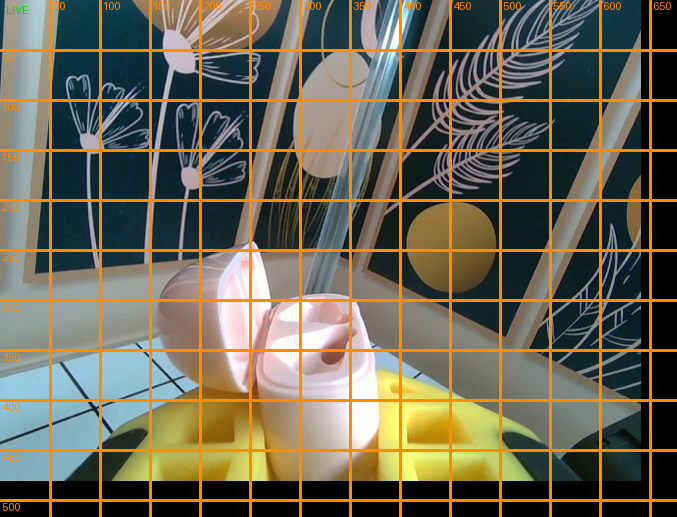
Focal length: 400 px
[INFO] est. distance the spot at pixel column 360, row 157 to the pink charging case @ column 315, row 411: 32.9 in.
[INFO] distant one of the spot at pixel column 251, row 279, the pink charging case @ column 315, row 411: The spot at pixel column 251, row 279.
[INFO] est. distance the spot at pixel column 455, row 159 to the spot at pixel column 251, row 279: 29.1 in.
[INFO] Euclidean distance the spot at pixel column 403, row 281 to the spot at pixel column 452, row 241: 5.3 in.
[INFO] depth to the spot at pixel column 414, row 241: 32.1 in.
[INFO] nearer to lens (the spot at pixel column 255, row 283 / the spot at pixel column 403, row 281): The spot at pixel column 255, row 283.
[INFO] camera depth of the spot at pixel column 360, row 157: 34.0 in.
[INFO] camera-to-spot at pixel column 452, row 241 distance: 30.2 in.
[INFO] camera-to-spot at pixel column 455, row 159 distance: 29.8 in.
